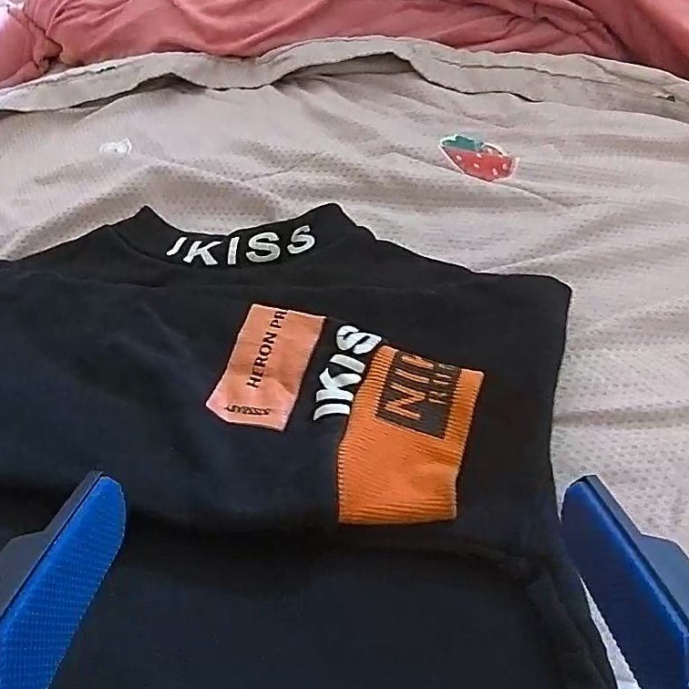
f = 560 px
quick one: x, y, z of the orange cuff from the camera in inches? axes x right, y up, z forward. 1.1, -2.1, 9.2
